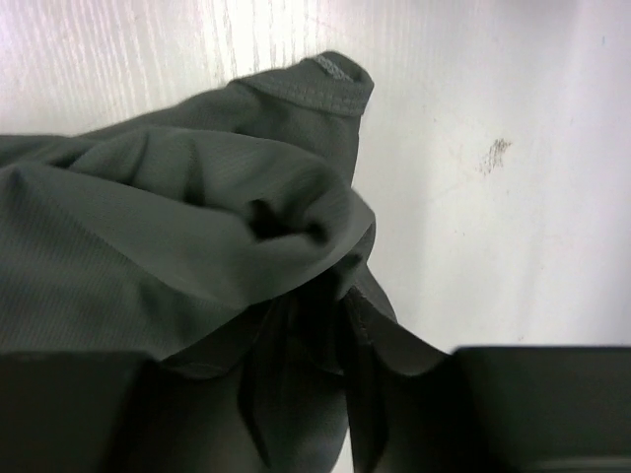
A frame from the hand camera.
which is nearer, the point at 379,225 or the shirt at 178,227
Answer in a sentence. Depth-wise, of the point at 379,225 and the shirt at 178,227, the nearer is the shirt at 178,227.
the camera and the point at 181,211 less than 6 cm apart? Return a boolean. false
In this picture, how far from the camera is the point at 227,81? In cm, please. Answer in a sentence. From the lens, the point at 227,81 is about 15.2 cm away.
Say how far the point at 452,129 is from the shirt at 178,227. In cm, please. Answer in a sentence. The direct distance between the point at 452,129 and the shirt at 178,227 works out to 14.7 cm.
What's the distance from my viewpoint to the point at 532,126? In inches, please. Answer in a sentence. The z-distance from the camera to the point at 532,126 is 8.6 in.
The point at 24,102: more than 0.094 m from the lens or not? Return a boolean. true
